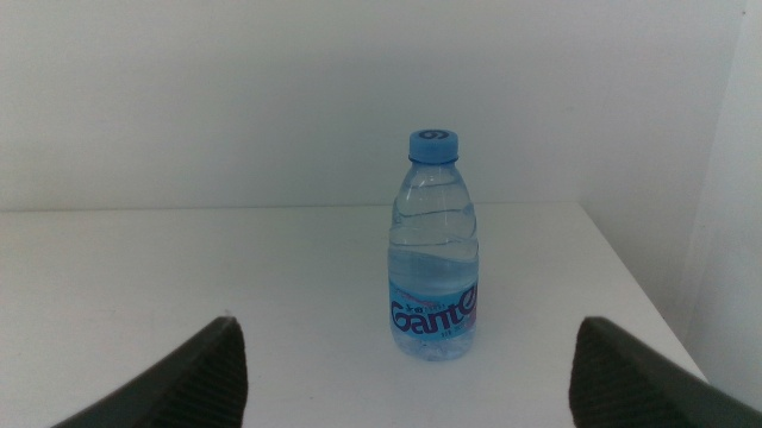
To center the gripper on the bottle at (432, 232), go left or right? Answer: right
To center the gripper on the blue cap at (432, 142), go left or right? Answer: right
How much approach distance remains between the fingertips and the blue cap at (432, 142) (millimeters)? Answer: 232 mm
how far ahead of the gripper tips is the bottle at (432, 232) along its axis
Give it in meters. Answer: 0.229 m
